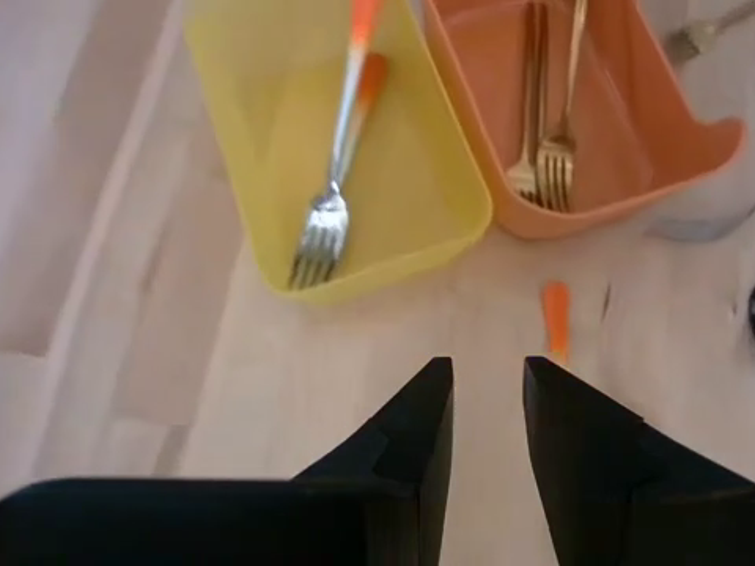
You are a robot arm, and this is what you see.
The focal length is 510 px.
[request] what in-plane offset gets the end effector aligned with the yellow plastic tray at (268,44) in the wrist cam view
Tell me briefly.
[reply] Go 122mm left and 92mm up.
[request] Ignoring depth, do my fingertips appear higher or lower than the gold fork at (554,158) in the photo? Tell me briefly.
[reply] The fingertips are lower in the photo.
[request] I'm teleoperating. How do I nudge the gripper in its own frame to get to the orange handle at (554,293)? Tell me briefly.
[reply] Shift 64mm right, 60mm down and 213mm forward.
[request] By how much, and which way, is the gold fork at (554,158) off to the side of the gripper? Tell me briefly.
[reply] It's 65mm right.
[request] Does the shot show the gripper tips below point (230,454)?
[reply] No.
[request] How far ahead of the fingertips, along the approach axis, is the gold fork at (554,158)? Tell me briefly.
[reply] 247mm along the approach axis.
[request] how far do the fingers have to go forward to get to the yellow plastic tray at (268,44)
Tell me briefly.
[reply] It's 266mm.
